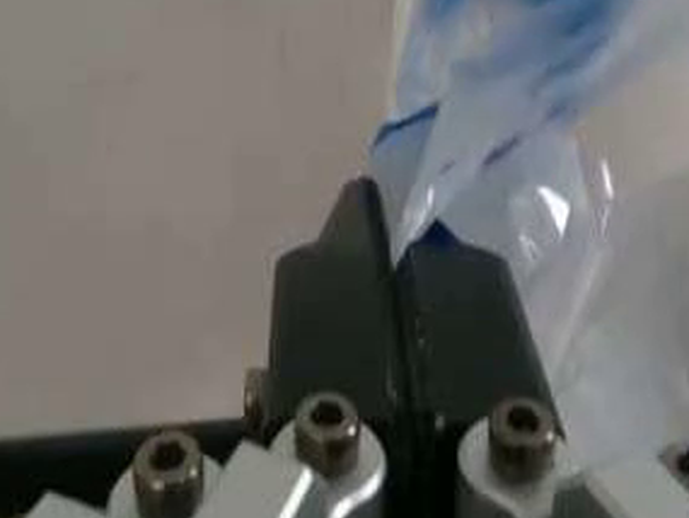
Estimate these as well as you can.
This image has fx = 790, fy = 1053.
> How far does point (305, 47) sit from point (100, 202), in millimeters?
~147 mm
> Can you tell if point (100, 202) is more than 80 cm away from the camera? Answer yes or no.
No
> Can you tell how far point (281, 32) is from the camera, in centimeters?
Its depth is about 47.5 cm.
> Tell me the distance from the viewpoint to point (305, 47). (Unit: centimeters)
48.2 cm, roughly.
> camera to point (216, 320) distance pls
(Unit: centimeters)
The depth is 54.4 cm.
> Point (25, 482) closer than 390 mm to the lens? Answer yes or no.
No
